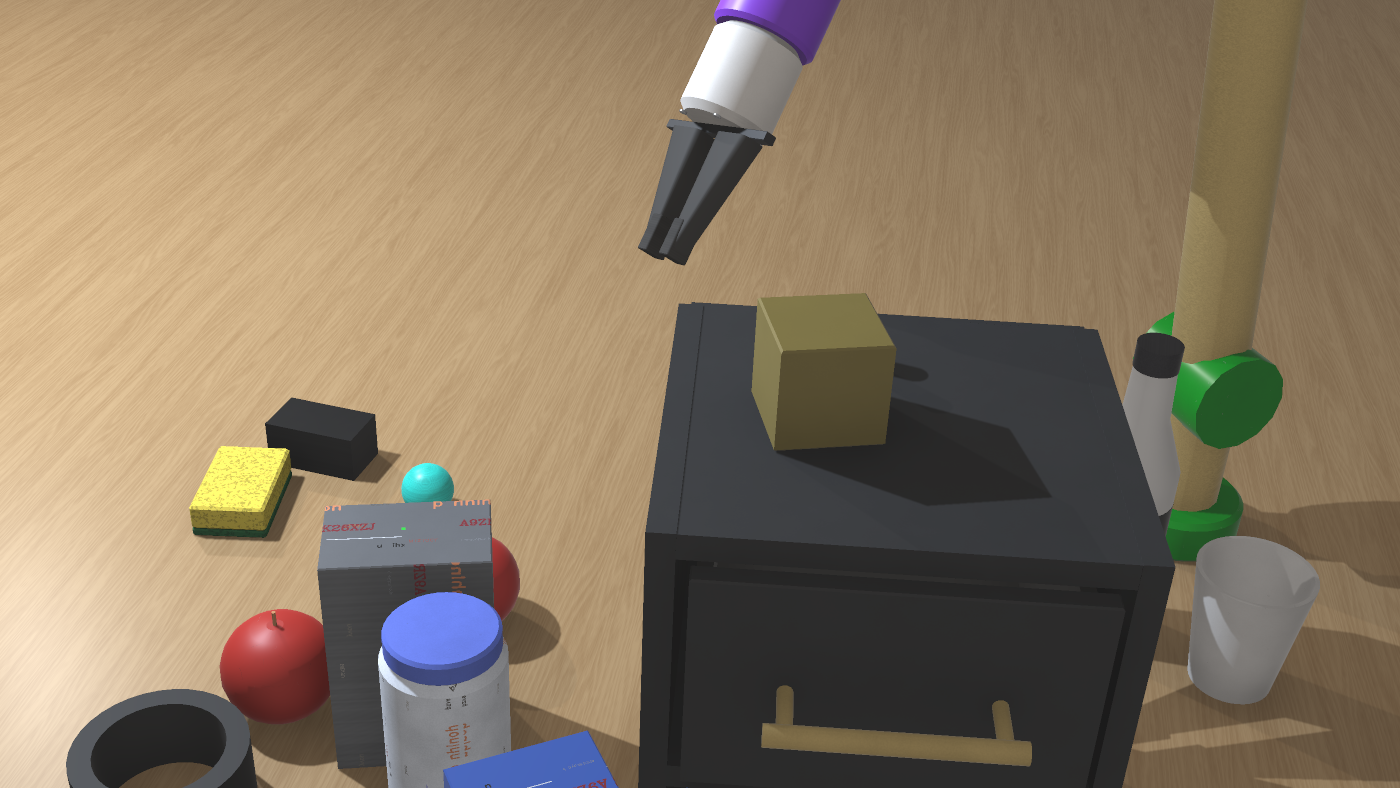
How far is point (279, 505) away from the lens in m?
1.22

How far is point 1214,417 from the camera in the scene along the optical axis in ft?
3.76

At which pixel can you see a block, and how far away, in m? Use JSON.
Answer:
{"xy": [822, 371], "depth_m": 0.757}

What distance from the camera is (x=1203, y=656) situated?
1.07 metres

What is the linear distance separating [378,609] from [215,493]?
320 mm

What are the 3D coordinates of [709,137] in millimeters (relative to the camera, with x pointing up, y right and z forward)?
(157, 6, 975)

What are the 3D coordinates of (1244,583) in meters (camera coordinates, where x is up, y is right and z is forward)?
(-0.130, 0.375, 1.096)

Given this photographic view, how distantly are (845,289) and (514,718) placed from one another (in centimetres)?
68.0

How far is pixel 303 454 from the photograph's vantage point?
4.135 ft

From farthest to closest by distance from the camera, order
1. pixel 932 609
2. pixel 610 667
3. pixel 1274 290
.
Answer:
pixel 1274 290
pixel 610 667
pixel 932 609

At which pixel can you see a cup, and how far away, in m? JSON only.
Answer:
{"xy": [1242, 630], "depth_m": 1.035}

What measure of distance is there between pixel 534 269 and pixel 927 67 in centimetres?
79.9

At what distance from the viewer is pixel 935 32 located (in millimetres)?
2279

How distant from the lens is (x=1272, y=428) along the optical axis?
1.38 m

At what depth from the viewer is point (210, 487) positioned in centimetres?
119.8

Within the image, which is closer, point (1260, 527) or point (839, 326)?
point (839, 326)

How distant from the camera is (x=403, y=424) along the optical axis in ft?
4.37

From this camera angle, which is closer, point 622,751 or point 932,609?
point 932,609

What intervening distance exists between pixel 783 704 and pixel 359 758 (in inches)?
14.46
